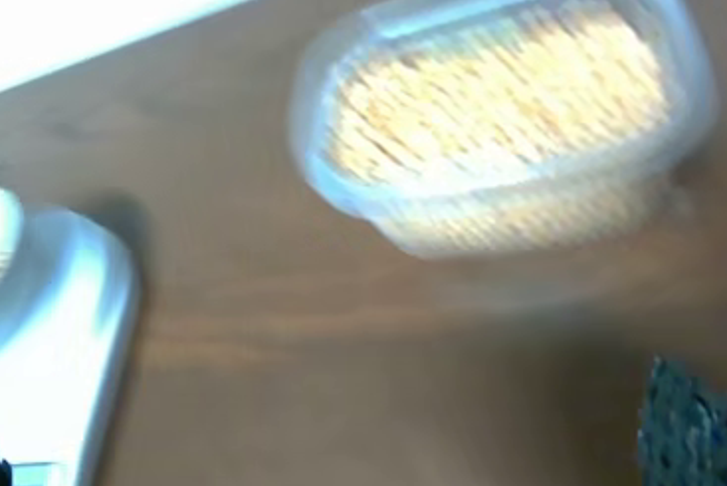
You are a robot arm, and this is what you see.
What's the approach-axis offset to the scale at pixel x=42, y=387 from the fingertips?
Answer: 198 mm.
How much do the fingers need to go left or right to get in line with the scale?
Answer: 137 mm to the left.
